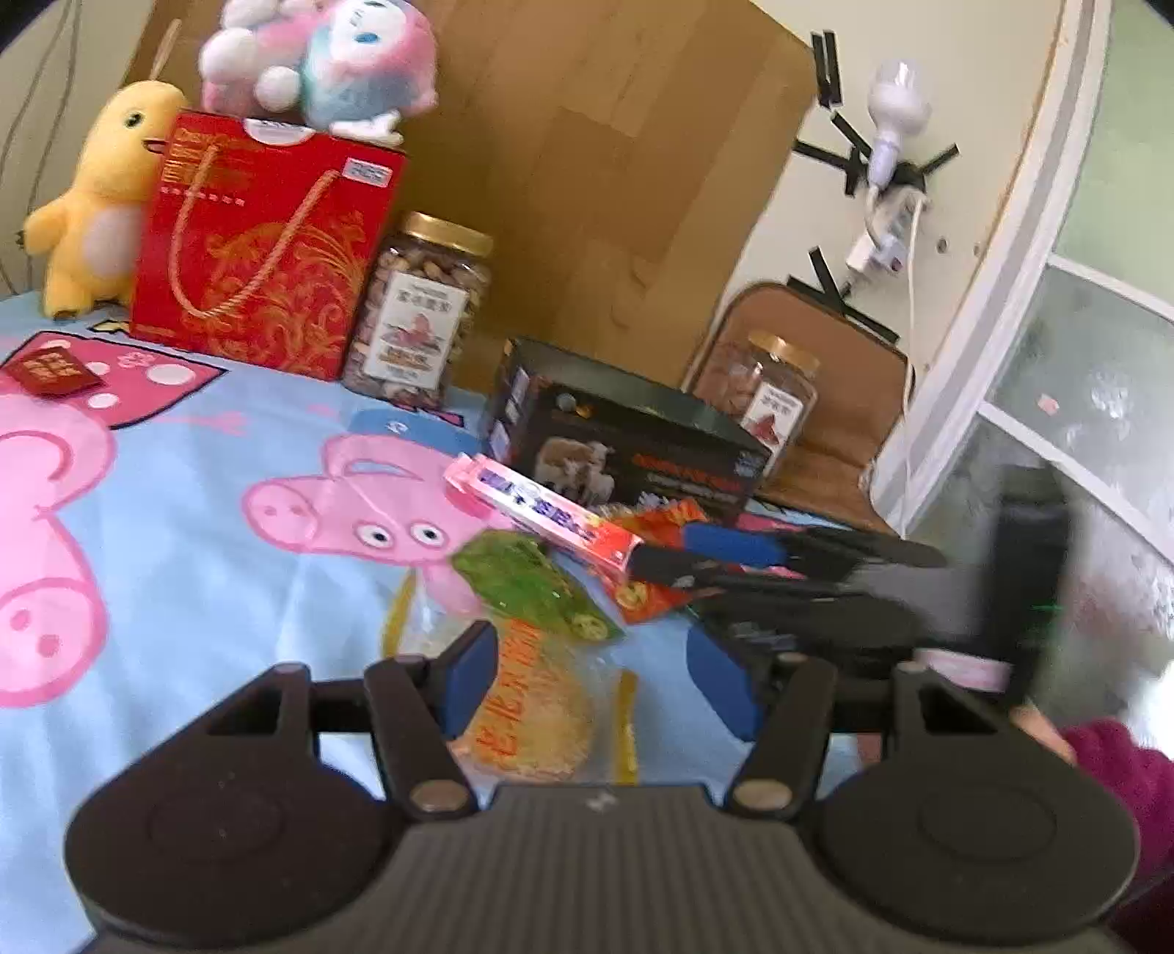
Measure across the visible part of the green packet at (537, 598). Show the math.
Real size ≈ 7.6 cm
Opposite edges: (475, 538), (579, 638)
Apparent size = sqrt((579 - 475)^2 + (638 - 538)^2) = 144 px
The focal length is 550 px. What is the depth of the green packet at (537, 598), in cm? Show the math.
Distance from the camera = focal length * real size / apparent size = 550 * 7.6 / 144 = 29.0 cm
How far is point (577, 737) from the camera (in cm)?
18.6
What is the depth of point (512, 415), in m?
0.351
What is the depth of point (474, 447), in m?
0.406
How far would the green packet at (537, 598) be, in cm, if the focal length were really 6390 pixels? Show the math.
Distance from the camera = focal length * real size / apparent size = 6390 * 7.6 / 144 = 337.2 cm
